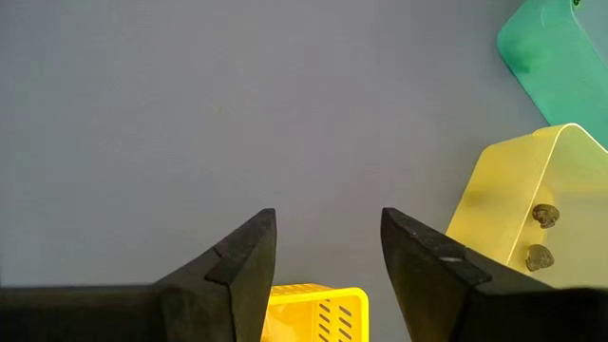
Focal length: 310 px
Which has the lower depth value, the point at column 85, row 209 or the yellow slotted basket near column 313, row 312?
In this photo, of the point at column 85, row 209 and the yellow slotted basket near column 313, row 312, the one closer to the camera is the point at column 85, row 209.
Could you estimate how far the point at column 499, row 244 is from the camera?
The distance between the lens and the point at column 499, row 244 is 20.6 cm.
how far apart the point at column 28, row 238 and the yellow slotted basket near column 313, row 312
The direct distance between the point at column 28, row 238 and the yellow slotted basket near column 313, row 312 works out to 18.4 cm.
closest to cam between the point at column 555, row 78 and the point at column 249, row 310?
Depth-wise, of the point at column 555, row 78 and the point at column 249, row 310, the nearer is the point at column 249, row 310.
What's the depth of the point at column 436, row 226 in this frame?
The camera's distance to the point at column 436, row 226 comes out to 26.0 cm.
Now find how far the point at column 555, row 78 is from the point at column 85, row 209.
The 3D distance between the point at column 85, row 209 and the point at column 555, row 78 comes to 37.5 cm.
